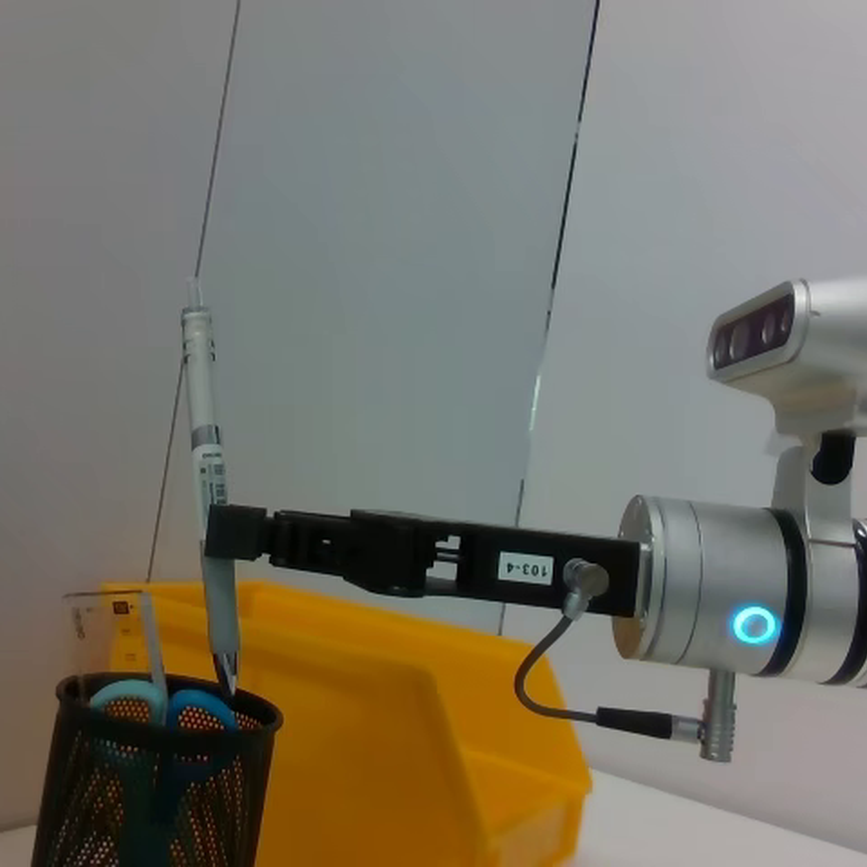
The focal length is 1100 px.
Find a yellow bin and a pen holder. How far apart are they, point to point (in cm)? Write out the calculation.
Yellow bin: at (412, 759), depth ≈ 45.7 cm
Pen holder: at (138, 793), depth ≈ 36.4 cm
Difference in the image plane ≈ 10.0 cm
Depth difference = 45.7 − 36.4 = 9.3 cm
Straight-line distance = √(difference in the image plane² + depth difference²) = √(10.0² + 9.3²) = 13.7 cm
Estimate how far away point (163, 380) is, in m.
0.584
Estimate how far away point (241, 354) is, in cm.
63.0
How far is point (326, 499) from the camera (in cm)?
70.9
